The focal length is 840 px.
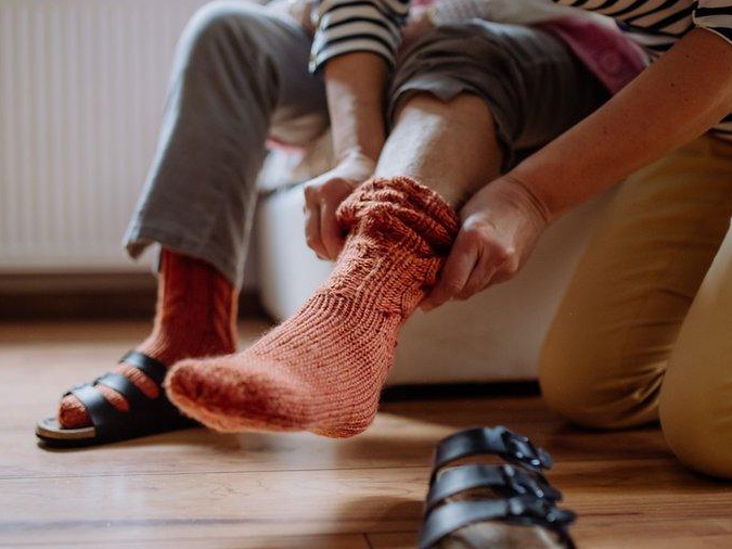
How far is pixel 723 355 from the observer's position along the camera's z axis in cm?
70

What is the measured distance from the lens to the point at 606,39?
90 cm

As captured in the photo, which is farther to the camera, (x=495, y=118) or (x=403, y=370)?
(x=403, y=370)

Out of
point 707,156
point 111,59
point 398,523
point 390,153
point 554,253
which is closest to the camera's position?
point 398,523

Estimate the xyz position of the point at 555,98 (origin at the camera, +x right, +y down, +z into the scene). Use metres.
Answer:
(0.19, -0.18, 0.86)

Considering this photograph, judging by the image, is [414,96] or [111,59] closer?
[414,96]

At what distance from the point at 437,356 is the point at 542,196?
0.40 m

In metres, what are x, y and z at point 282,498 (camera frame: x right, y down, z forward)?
(-0.06, 0.17, 0.64)

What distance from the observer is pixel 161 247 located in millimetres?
856

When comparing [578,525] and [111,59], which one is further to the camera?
[111,59]

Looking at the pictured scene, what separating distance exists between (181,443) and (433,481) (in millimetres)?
331

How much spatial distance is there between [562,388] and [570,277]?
0.63ft

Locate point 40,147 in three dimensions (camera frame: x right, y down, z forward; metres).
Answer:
(-0.67, -0.26, 1.70)

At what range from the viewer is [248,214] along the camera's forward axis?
905 millimetres

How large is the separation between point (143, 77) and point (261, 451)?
3.81 ft

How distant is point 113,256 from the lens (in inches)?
68.3

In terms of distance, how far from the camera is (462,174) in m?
0.70

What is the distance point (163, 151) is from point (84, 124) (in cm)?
95

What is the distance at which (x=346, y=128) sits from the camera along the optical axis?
79 centimetres

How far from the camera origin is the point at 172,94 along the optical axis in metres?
0.89

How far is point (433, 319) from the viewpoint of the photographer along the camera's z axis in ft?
3.31

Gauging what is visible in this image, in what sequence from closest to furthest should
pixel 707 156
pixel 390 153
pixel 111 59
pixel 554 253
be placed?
pixel 390 153, pixel 707 156, pixel 554 253, pixel 111 59

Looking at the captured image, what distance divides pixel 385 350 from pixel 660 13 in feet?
1.26
